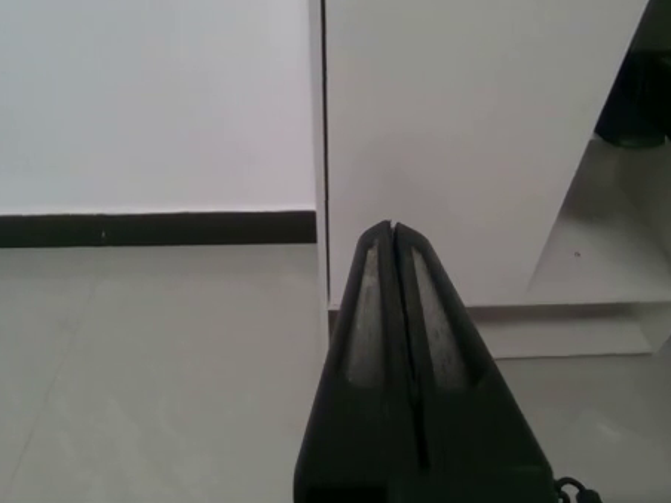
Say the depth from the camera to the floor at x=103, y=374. Roughly 80.5 cm
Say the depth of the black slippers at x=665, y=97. Roughly 62.2 cm
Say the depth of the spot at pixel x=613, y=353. Roughly 80.8 cm
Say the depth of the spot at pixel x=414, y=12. Roughly 40.8 cm
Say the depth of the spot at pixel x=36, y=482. Roughly 69.1 cm
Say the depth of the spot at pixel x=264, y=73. Roughly 76.9 cm
